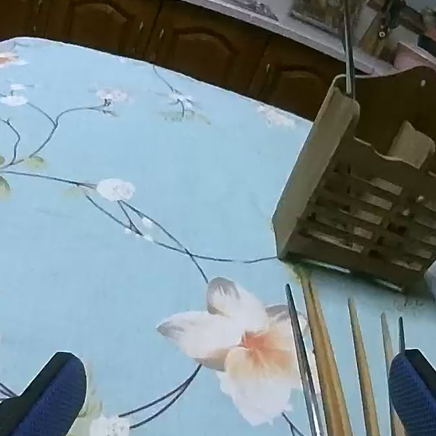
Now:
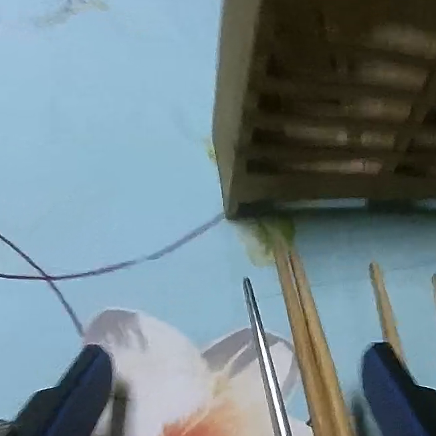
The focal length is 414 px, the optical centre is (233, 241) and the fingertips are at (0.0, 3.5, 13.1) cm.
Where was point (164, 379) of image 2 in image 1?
[246, 313]
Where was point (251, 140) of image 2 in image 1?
[308, 216]
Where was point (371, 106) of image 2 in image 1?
[364, 214]
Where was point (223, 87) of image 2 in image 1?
[293, 189]
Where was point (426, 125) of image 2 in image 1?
[390, 231]
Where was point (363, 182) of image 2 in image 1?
[351, 256]
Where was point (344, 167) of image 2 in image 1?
[343, 244]
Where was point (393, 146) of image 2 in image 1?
[370, 238]
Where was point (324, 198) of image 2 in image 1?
[328, 263]
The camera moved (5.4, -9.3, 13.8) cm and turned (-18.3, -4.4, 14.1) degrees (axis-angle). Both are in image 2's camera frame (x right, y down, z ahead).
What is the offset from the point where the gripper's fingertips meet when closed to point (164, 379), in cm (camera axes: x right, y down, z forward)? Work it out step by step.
Same point in image 1: (246, 313)
Lens distortion: small
Corrected for the turn = (246, 313) rotated by (18.3, 4.4, -14.1) degrees = (279, 172)
Parallax in y = 172 - 379 = -207 px
Pixels from centre = 172 - 241 = -69 px
Depth = (focal length * move down - pixels from centre * move ahead) / parallax = (414 * (-9.3) - (-69) * 13.8) / (-207) = (-3850.2 - (-952.2)) / (-207) = -2898 / (-207) = 14.0 cm
Right of the camera ~ -2.4 cm
Down from the camera ~ 4.9 cm
From the fingertips = (right, down, depth) - fingertips = (-2.4, 4.9, 14.0) - (0.0, 3.5, 13.1) = (-2.4, 1.4, 0.9) cm
Between the fingers? maybe
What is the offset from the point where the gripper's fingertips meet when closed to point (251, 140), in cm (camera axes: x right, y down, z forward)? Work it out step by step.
Same point in image 1: (308, 216)
Lens distortion: small
Corrected for the turn = (308, 216) rotated by (18.3, 4.4, -14.1) degrees = (322, 51)
Parallax in y = 51 - 140 = -89 px
Pixels from centre = 51 - 241 = -190 px
Depth = (focal length * move down - pixels from centre * move ahead) / parallax = (414 * (-9.3) - (-190) * 13.8) / (-89) = (-3850.2 - (-2622)) / (-89) = -1228.2 / (-89) = 13.8 cm
Right of the camera = (x - centre x) * depth / focal length = (251 - 233) * 13.8 / 414 = 0.6 cm
Down from the camera = (y - centre y) * depth / focal length = (140 - 241) * 13.8 / 414 = -3.4 cm
From the fingertips = (right, down, depth) - fingertips = (0.6, -3.4, 13.8) - (0.0, 3.5, 13.1) = (0.6, -6.9, 0.7) cm
Between the fingers? no
